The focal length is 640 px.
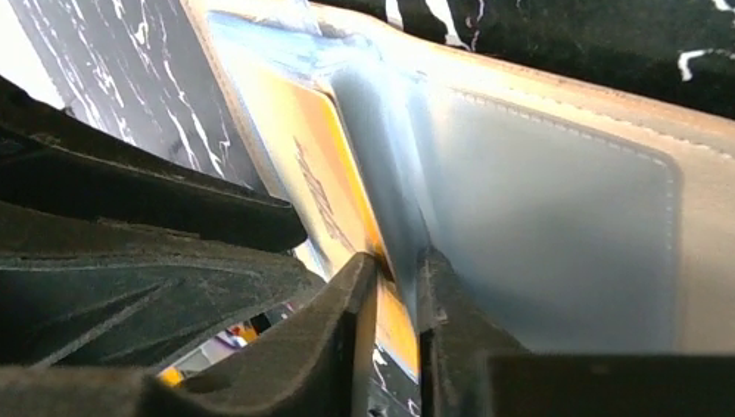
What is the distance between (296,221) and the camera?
0.627 ft

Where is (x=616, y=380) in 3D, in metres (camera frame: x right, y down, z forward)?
(0.013, 0.009, 0.032)

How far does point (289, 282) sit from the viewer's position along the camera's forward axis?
0.590 feet

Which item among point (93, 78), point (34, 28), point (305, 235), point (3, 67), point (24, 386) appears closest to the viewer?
point (24, 386)

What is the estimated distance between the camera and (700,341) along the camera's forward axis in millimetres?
86

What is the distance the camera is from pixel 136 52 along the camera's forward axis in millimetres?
295

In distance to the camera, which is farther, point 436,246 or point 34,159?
point 34,159

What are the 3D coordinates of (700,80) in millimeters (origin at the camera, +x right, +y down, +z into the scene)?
(40, -15, 73)

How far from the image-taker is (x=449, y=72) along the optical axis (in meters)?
0.104

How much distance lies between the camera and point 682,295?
0.085 m

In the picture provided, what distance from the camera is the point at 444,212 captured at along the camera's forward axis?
127 mm

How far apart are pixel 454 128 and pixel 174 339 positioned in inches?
4.34

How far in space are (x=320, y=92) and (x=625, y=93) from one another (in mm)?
63

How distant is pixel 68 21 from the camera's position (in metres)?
0.394

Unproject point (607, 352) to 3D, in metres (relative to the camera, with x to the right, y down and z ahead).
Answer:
(0.041, 0.024, 0.105)

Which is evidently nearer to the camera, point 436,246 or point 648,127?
point 648,127

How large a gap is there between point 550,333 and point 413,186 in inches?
1.56

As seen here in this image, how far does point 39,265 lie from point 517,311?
0.102 meters

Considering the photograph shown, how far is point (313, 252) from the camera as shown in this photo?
0.647ft

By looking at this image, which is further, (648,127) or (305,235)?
(305,235)

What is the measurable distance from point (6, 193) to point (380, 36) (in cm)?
10.9

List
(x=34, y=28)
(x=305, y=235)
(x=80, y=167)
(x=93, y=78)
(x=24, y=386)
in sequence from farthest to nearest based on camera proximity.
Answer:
1. (x=34, y=28)
2. (x=93, y=78)
3. (x=305, y=235)
4. (x=80, y=167)
5. (x=24, y=386)

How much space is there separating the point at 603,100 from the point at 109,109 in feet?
1.332
